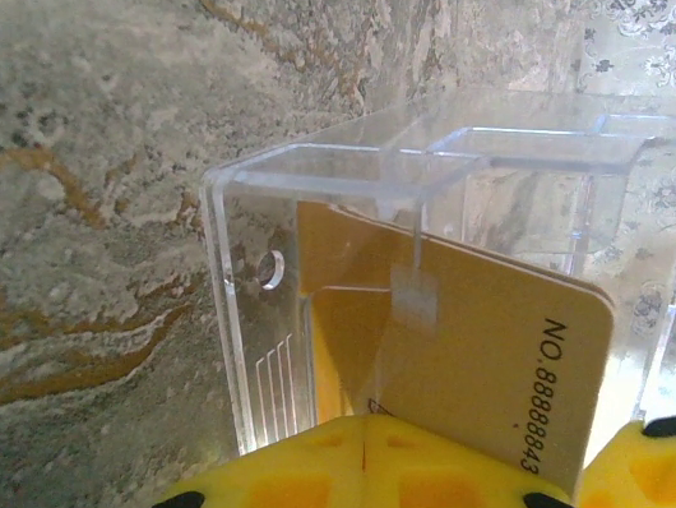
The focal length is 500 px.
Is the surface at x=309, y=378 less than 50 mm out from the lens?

no

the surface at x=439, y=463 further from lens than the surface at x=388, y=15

no

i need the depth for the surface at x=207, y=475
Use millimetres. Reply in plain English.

Judging by eye, the surface at x=207, y=475 is 68 mm from the camera.

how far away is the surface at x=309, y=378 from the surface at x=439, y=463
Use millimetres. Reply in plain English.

The 3D distance between the surface at x=439, y=463 and the surface at x=309, y=378 comes to 33 mm.

